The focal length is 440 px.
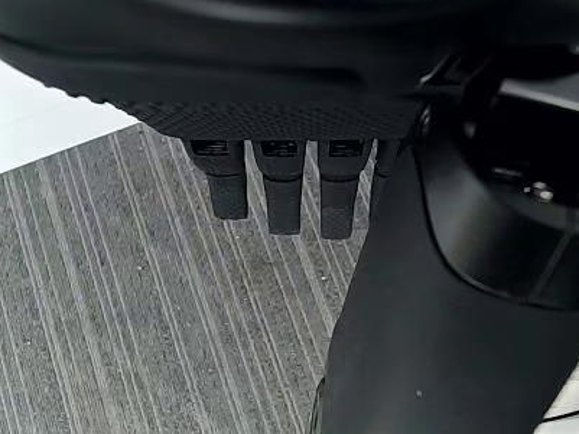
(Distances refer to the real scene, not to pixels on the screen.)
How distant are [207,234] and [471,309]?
543 mm

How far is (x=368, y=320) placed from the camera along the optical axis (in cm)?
7.4

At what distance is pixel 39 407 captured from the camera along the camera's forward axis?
1.827 feet

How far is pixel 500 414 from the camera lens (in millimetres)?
67

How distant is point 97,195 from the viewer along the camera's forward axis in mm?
614

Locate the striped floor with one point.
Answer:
(55,348)

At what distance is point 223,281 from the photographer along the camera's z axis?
57.1 cm

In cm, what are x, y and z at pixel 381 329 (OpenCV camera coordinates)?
(1.6, 1.9, 7.1)

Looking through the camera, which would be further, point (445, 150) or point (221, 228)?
point (221, 228)

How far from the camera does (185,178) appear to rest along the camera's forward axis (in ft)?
1.987

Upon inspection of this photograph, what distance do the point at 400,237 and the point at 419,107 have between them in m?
0.020

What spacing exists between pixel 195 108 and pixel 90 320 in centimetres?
57.5

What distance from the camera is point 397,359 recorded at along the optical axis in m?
0.070

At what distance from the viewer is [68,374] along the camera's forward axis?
0.563 meters

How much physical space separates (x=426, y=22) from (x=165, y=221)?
0.576 meters

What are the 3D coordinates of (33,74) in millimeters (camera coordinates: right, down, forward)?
(-36, -20, 64)

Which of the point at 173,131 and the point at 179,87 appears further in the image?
the point at 173,131

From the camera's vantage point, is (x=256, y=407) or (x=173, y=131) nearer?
(x=173, y=131)
